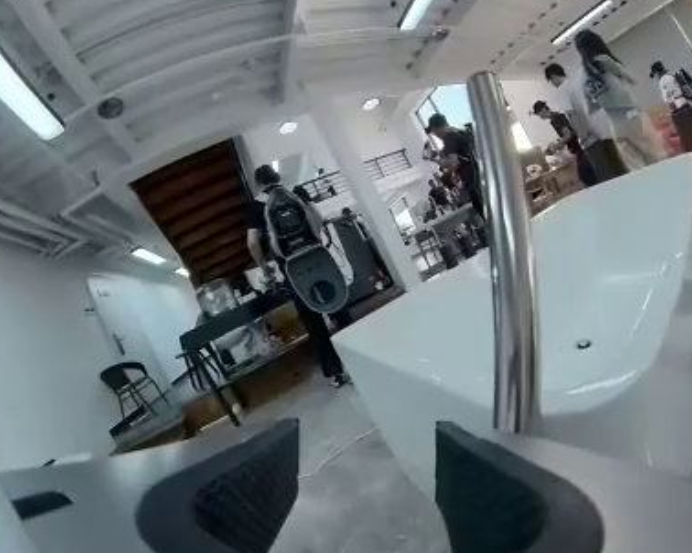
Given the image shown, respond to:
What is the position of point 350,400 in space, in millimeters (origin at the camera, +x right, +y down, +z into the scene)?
(23, 748, 1589)

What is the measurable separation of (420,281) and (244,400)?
212.2 centimetres

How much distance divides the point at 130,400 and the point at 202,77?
11.764 feet

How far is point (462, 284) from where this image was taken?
2.803ft

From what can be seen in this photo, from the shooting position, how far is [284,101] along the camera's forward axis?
107.19 inches

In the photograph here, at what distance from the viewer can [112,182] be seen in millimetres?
2315

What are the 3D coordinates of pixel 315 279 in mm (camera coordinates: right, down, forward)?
(-191, 17, 1745)

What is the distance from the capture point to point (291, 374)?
97.80 inches

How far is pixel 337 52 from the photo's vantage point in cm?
252.2

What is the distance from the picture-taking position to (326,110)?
2883 millimetres

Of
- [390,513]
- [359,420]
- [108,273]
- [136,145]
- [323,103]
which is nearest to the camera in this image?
[390,513]

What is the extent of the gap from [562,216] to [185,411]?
10.320ft

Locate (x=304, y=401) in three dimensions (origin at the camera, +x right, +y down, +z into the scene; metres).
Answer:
(-0.306, 0.910, 1.903)

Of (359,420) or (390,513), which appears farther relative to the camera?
(359,420)

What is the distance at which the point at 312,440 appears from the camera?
4.370 feet

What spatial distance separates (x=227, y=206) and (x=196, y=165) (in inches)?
26.75

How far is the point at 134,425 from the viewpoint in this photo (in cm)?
239.1

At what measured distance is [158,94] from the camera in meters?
1.958

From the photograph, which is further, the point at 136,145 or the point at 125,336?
the point at 125,336

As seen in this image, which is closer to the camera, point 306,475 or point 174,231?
point 306,475

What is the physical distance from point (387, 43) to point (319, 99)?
103.7cm

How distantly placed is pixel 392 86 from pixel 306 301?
3.101 metres

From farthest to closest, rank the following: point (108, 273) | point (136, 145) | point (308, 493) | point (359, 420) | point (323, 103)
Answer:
point (108, 273) → point (323, 103) → point (136, 145) → point (359, 420) → point (308, 493)
